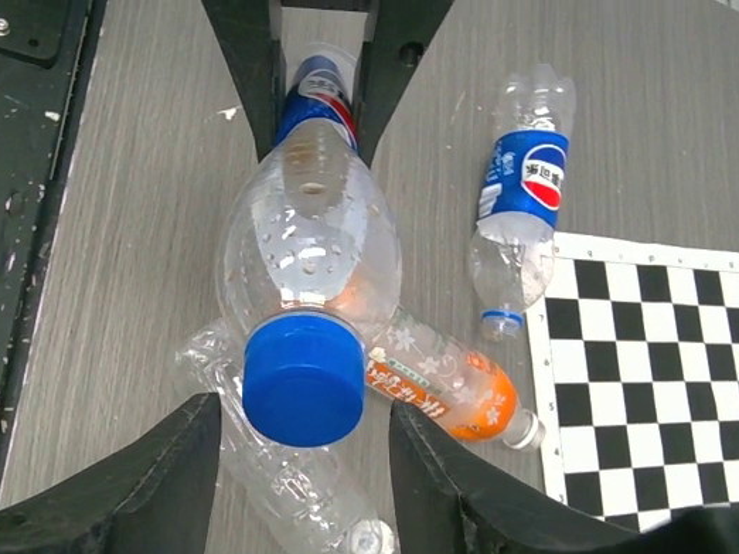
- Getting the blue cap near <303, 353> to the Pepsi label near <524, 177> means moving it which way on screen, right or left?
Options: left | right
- right
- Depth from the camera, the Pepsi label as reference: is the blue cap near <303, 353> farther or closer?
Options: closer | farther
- closer
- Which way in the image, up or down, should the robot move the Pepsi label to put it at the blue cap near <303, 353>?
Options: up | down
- down
